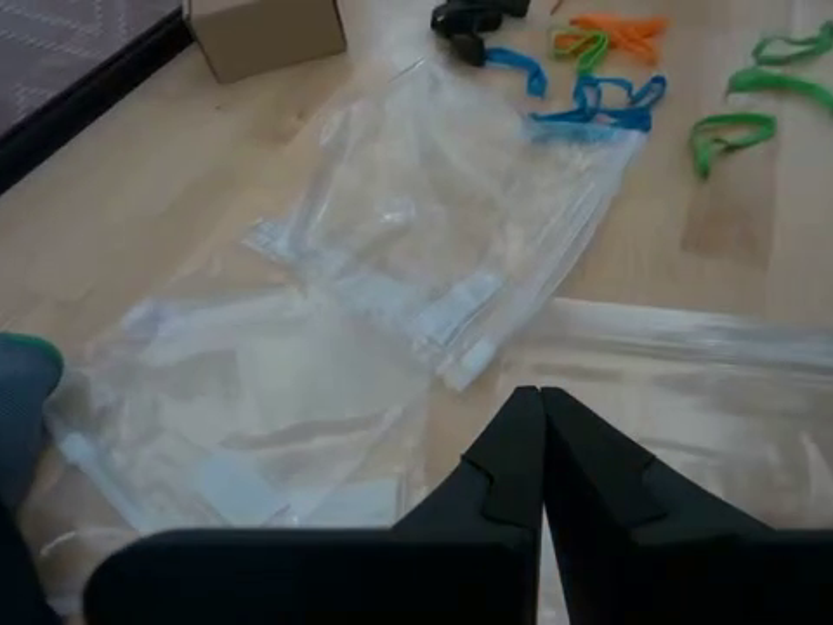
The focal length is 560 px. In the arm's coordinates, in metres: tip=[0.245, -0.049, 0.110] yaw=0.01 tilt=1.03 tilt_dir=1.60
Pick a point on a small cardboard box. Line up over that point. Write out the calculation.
Small cardboard box: at (261, 35)
Going straight down, the gripper lands at: (527, 578)
Offset right in the picture ≈ -0.182 m
Offset up in the picture ≈ 0.370 m
Picture right, in the arm's axes = (cos(yaw), sin(yaw)) = (cos(0.01), sin(0.01)) = (1.000, 0.010)
Picture up, in the arm's axes = (-sin(yaw), cos(yaw)) = (-0.010, 1.000)
Move = offset right × picture right + offset up × picture up = -0.182 × (1.000, 0.010) + 0.370 × (-0.010, 1.000) = (-0.186, 0.368) m
Target = tip + move = (0.245, -0.049) + (-0.186, 0.368) = (0.059, 0.319) m
Length of the move = √((-0.186)² + 0.368²) = 0.412 m
Lined up before the move (within 0.02 m)? 0.412 ≥ 0.02, so no
